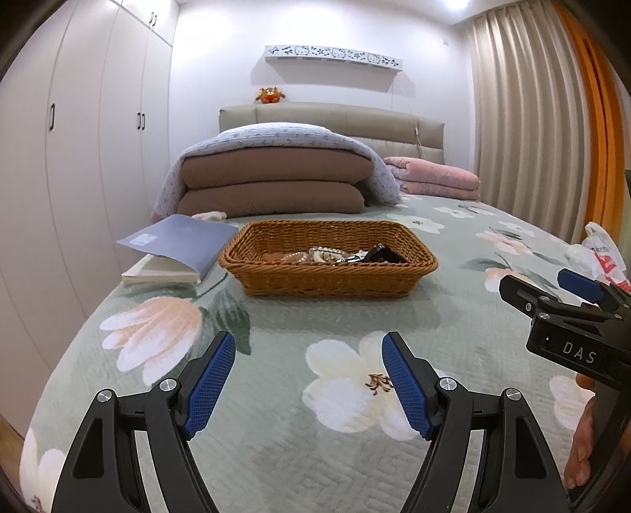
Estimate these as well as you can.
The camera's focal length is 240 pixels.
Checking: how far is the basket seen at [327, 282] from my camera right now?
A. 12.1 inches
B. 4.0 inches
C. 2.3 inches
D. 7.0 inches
A
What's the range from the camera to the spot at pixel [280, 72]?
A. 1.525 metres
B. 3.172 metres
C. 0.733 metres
A
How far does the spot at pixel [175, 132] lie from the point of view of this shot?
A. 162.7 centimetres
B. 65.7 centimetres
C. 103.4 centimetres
A
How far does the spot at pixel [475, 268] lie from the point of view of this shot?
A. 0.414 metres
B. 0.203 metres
A
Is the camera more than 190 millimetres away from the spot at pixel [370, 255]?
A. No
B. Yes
B
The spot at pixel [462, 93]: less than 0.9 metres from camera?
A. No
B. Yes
A
